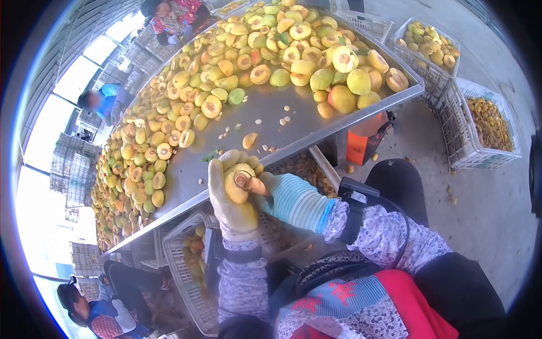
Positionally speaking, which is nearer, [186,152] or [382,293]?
[382,293]

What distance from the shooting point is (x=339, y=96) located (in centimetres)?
35.0

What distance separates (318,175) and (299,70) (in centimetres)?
45.1

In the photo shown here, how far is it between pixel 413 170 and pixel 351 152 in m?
0.387

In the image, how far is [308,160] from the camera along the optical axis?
779mm

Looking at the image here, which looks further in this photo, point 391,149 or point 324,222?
point 391,149

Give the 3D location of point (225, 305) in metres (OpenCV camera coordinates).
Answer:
(-0.101, 0.244, 0.247)

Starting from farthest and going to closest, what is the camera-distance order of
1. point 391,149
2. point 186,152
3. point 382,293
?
1. point 391,149
2. point 186,152
3. point 382,293

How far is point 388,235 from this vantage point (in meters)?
0.210

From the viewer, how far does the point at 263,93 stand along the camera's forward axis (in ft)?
1.547

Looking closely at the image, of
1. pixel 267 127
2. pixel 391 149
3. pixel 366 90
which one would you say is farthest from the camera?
pixel 391 149

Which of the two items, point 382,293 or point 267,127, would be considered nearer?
point 382,293

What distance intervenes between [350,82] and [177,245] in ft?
3.217

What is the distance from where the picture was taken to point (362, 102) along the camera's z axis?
34.2 centimetres

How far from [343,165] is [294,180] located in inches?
20.31

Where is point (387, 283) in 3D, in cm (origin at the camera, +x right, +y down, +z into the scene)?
(14.8, 14.8, 16.8)

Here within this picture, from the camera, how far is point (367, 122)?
62.3 centimetres

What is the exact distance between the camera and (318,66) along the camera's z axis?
1.335 feet

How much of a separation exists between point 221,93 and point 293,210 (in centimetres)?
41.4

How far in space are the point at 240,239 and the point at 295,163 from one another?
576 mm

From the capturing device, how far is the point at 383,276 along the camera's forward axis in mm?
189

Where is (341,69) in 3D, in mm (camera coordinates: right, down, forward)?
(143, -244, 330)

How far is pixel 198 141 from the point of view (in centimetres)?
53.1
